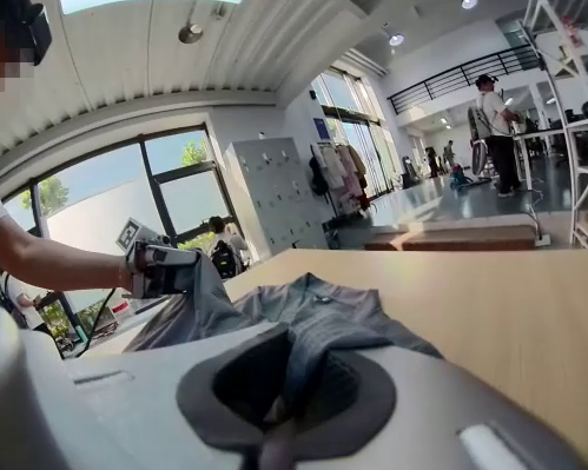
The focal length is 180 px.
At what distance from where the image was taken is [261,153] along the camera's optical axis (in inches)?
80.05

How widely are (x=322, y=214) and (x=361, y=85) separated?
582.3cm

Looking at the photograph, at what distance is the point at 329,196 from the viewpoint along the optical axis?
3055mm

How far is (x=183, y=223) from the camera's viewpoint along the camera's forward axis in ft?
7.07

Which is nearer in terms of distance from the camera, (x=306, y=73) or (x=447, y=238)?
(x=447, y=238)

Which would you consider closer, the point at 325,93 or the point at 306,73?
the point at 306,73

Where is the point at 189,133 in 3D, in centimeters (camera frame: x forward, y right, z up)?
(221.5, -155.7, 151.6)

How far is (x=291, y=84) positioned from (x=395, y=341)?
10.668 ft

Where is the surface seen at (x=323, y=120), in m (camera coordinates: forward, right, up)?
(3.337, 0.619, 2.398)

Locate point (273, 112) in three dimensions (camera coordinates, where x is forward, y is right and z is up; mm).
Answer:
(2675, -337, 2090)

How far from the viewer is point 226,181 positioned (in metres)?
2.36

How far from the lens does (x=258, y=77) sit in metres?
2.08

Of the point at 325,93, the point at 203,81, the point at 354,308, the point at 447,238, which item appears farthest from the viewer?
the point at 325,93

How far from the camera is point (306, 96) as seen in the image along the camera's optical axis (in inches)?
124.09

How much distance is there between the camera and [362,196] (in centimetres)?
322.5

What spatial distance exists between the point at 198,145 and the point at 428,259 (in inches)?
115.92

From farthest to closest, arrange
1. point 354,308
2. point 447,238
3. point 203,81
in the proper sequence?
1. point 203,81
2. point 447,238
3. point 354,308

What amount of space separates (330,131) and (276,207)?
2.49 m

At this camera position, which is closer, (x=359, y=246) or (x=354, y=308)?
(x=354, y=308)

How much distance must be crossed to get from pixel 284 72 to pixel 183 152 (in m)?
1.93

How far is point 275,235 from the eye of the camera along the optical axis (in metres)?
2.08

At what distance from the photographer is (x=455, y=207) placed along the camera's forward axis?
189.9 centimetres

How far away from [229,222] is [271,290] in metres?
2.26
